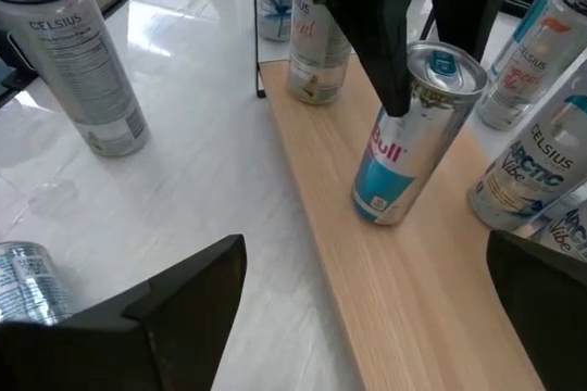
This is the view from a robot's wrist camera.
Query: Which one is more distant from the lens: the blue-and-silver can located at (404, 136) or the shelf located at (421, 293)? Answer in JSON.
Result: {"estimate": "shelf"}
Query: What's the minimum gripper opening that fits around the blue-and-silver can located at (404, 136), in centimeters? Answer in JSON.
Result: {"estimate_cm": 4.7}
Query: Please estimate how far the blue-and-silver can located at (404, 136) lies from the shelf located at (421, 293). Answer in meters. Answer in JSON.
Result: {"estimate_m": 0.132}
